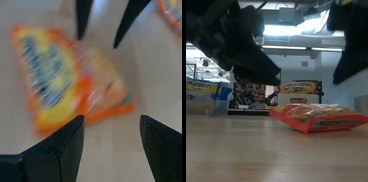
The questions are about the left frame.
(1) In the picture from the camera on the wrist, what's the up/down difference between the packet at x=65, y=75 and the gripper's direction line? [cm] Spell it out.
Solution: one centimetre up
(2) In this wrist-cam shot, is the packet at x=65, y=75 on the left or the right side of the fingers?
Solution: left
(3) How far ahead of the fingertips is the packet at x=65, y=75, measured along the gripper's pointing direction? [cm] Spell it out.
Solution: eight centimetres
